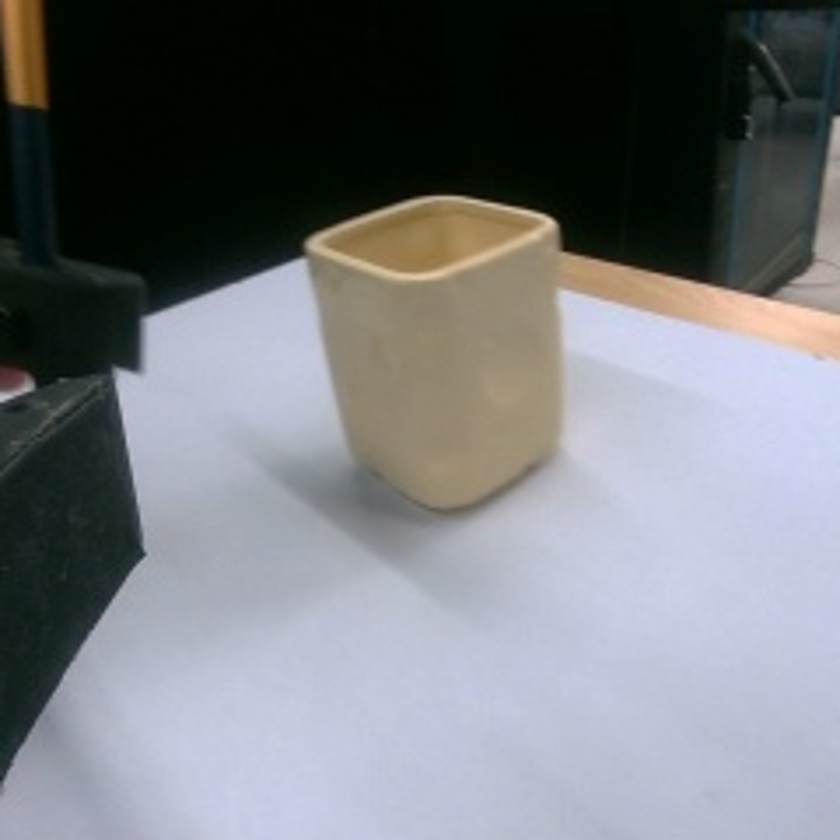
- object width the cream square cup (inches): 3.9
